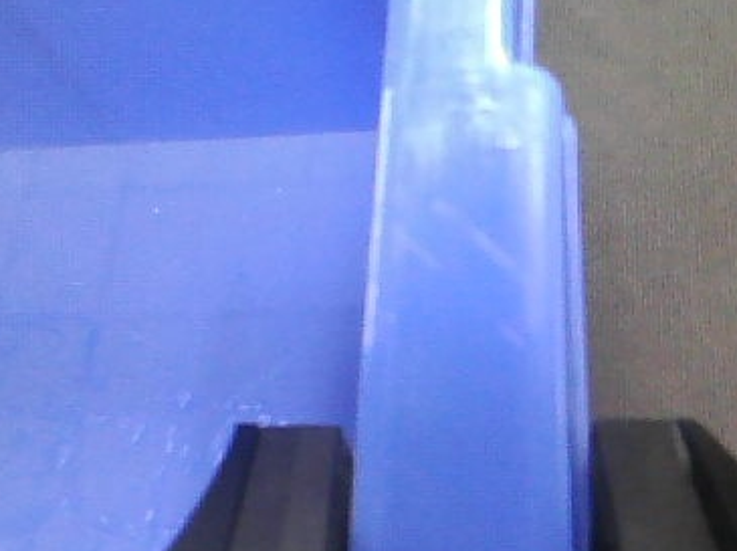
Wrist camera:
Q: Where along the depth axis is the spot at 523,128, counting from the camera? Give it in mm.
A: 111 millimeters.
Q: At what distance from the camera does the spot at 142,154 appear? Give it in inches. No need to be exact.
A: 13 inches.
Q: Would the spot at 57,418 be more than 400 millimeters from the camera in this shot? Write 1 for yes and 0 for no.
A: 0
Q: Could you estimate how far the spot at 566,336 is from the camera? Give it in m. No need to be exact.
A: 0.10 meters.
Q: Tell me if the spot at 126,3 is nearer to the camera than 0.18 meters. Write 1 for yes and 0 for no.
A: 0
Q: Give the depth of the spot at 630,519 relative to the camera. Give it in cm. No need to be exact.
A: 9 centimeters.
